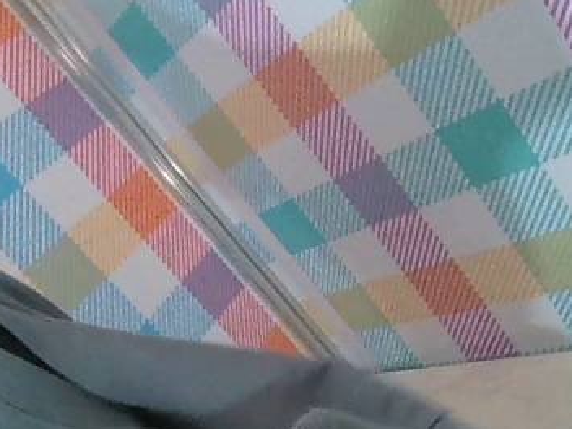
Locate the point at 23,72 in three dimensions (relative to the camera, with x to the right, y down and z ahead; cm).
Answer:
(-38.0, -20.5, 92.4)

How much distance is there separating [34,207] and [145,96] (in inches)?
9.32

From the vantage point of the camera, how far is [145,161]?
1.011 m

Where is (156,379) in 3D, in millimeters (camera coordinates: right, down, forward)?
(-46, 59, 224)

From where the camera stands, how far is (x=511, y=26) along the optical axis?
2.113 ft

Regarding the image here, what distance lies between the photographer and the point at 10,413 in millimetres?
245

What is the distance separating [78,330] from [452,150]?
23.48 inches

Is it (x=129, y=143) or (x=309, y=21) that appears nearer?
(x=309, y=21)

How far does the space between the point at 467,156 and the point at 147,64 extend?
47.1 cm

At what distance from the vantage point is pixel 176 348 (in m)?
0.228

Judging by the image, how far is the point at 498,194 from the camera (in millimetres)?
764

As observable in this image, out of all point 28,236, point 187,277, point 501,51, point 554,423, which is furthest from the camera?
point 187,277

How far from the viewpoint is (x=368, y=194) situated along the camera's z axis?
86.7 cm

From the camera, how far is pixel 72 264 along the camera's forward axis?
0.886 m

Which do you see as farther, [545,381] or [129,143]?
[129,143]

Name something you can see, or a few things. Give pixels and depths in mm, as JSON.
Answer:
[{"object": "t-shirt", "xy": [155, 413], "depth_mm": 228}]

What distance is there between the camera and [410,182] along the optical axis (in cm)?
82.0

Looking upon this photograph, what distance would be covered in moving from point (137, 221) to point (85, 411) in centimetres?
75.3
